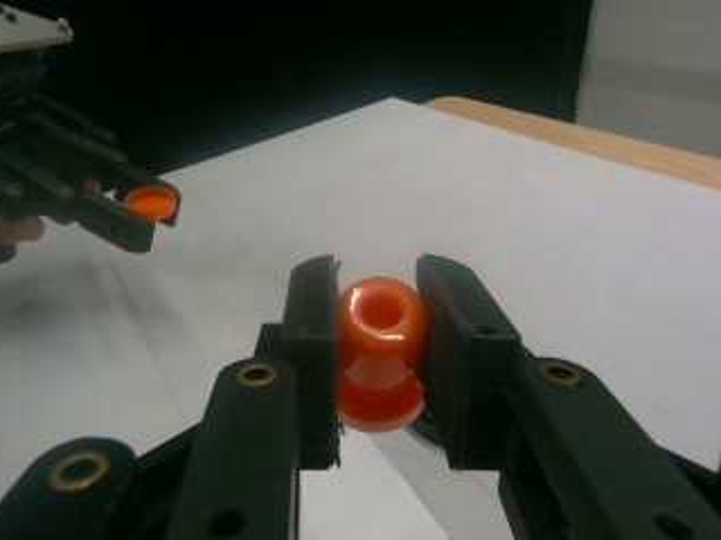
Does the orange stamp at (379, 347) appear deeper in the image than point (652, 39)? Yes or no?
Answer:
no
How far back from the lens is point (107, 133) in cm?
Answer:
28.7 centimetres
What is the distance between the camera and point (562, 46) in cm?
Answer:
144.2 centimetres
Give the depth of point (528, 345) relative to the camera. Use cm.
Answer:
26.3 centimetres
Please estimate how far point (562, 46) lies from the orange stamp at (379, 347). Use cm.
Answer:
161.7 centimetres
